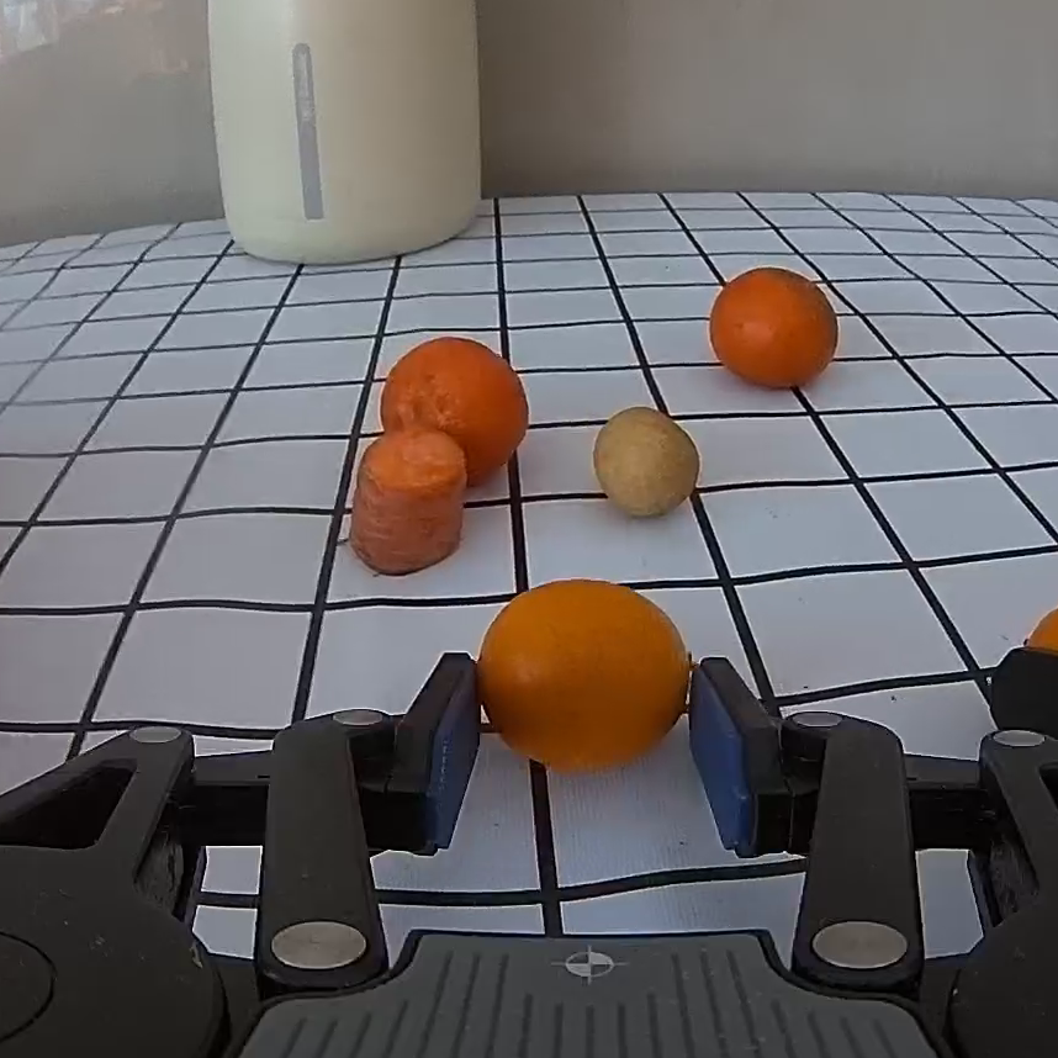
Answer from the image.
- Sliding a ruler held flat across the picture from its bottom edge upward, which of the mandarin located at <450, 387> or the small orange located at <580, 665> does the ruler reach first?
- The small orange.
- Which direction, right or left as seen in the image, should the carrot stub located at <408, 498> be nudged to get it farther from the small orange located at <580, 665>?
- Left.
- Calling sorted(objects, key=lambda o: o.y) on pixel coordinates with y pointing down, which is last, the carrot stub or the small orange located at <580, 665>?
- The small orange.
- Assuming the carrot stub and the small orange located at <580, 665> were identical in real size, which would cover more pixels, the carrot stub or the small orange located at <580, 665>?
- The small orange.
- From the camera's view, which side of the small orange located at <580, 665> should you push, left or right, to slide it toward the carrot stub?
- Right.
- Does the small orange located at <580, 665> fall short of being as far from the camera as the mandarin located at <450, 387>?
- Yes.
